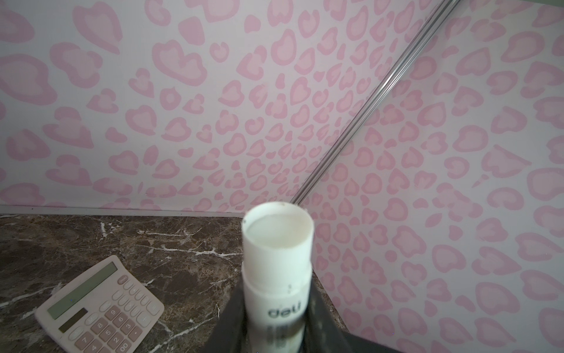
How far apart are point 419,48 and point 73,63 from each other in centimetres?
88.6

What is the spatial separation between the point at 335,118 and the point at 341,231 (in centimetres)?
39.8

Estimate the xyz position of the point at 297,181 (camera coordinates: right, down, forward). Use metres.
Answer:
(0.096, 0.022, 0.836)

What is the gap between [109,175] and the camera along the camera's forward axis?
457 mm

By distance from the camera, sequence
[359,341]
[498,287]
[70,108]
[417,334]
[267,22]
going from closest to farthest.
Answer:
[359,341]
[70,108]
[267,22]
[498,287]
[417,334]

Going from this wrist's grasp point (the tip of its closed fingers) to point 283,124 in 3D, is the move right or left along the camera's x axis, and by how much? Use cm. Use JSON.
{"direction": "right", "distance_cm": 2.9}

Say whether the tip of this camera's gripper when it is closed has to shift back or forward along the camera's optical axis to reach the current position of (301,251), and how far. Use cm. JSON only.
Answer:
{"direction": "back", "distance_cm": 3.5}

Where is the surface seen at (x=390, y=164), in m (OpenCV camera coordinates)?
(0.398, -0.036, 0.672)

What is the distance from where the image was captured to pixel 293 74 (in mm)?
529

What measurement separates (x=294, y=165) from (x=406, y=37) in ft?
1.73

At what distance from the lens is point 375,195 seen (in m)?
0.69

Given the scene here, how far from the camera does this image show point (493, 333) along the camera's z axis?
46.9cm

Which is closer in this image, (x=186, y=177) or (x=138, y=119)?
(x=138, y=119)

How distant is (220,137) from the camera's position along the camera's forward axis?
1.758ft

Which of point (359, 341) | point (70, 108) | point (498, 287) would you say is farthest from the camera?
point (498, 287)

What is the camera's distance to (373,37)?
574 millimetres

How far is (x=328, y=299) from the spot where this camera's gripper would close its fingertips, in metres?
0.72

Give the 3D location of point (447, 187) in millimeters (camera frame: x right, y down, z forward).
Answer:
(495, 30, 564)

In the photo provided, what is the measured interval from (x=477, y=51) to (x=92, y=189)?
1058 millimetres

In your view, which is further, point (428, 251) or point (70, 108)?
point (428, 251)

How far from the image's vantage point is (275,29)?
443 millimetres

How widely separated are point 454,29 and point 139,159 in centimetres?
94.9

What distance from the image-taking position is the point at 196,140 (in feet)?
1.67

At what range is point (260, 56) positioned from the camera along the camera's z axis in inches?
18.14

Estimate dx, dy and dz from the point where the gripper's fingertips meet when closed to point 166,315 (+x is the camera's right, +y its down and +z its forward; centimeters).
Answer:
(-21.4, 21.0, 30.1)

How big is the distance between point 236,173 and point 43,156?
416 millimetres

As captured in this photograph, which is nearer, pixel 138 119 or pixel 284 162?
pixel 138 119
